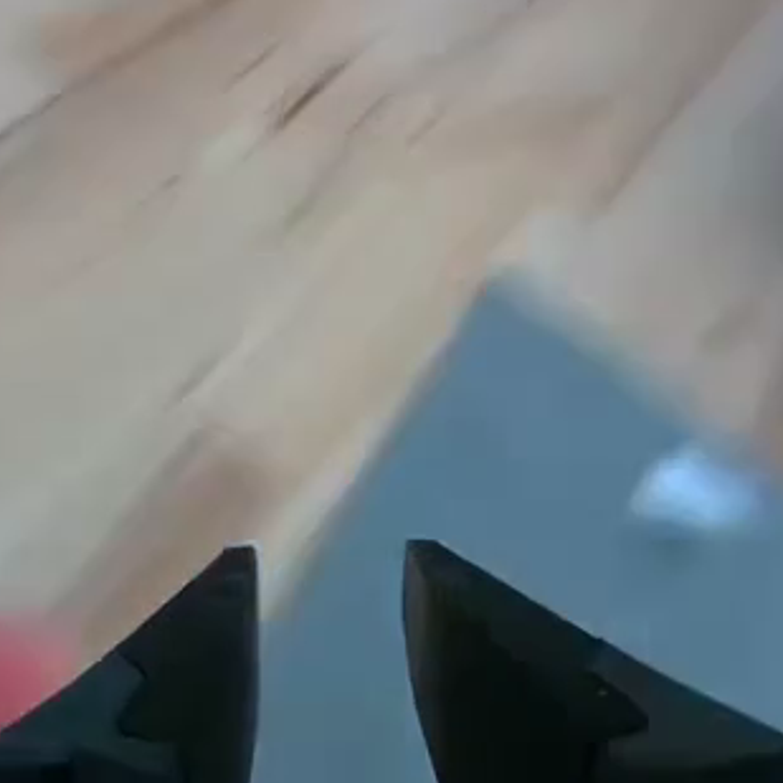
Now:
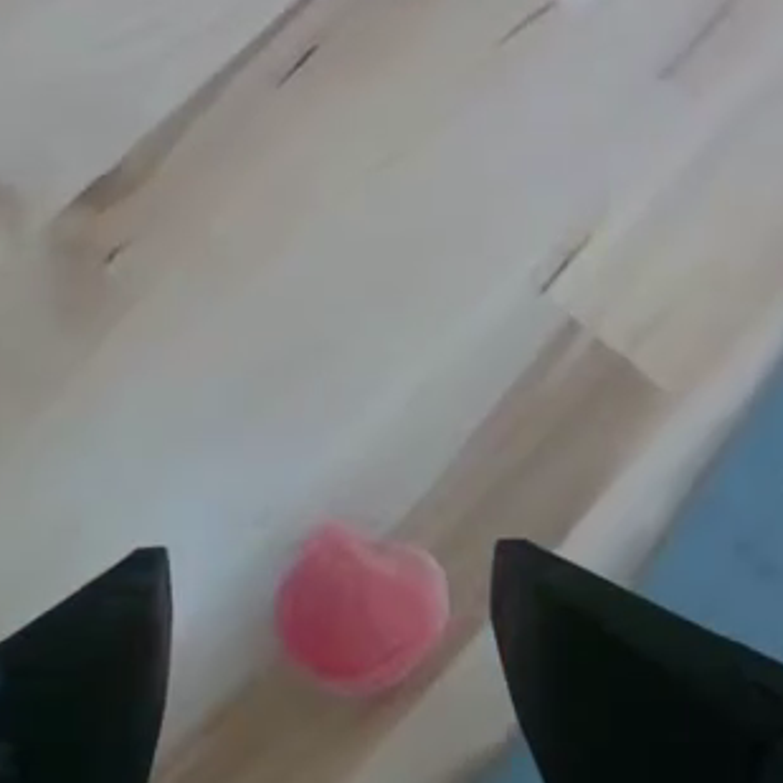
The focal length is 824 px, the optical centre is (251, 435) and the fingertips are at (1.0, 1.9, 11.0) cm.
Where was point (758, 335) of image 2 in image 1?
[351, 444]
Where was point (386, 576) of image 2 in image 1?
[22, 659]
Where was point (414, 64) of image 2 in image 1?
[71, 211]
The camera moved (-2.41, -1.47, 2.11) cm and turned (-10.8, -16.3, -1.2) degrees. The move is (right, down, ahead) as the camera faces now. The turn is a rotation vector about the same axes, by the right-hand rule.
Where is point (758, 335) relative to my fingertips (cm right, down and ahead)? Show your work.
Same point in image 1: (351, 444)
Lens distortion: small
Corrected for the turn = (351, 444) rotated by (10.8, 16.3, 1.2) degrees = (611, 285)
Disparity in x = 611 - 758 = -147 px
Pixels from centre = 611 - 251 = 360 px
Depth = (focal length * move right - pixels from centre * move ahead) / disparity = (824 * (-2.41) - 360 * 2.11) / (-147) = (-1985.84 - 759.6) / (-147) = -2745.44 / (-147) = 18.7 cm
Right of the camera = (x - centre x) * depth / focal length = (758 - 251) * 18.7 / 824 = 11.5 cm
Down from the camera = (y - centre y) * depth / focal length = (335 - 435) * 18.7 / 824 = -2.3 cm
From the fingertips = (right, down, depth) - fingertips = (11.5, -2.3, 18.7) - (1.0, 1.9, 11.0) = (10.5, -4.2, 7.7) cm
Between the fingers? no
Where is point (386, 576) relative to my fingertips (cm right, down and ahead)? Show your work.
Same point in image 1: (22, 659)
Lens distortion: small
Corrected for the turn = (22, 659) rotated by (10.8, 16.3, 1.2) degrees = (263, 490)
Disparity in x = 263 - 386 = -123 px
Pixels from centre = 263 - 251 = 12 px
Depth = (focal length * move right - pixels from centre * move ahead) / disparity = (824 * (-2.41) - 12 * 2.11) / (-123) = (-1985.84 - 25.32) / (-123) = -2011.16 / (-123) = 16.4 cm
Right of the camera = (x - centre x) * depth / focal length = (386 - 251) * 16.4 / 824 = 2.7 cm
Down from the camera = (y - centre y) * depth / focal length = (576 - 435) * 16.4 / 824 = 2.8 cm
From the fingertips = (right, down, depth) - fingertips = (2.7, 2.8, 16.4) - (1.0, 1.9, 11.0) = (1.7, 0.9, 5.4) cm
Between the fingers? no
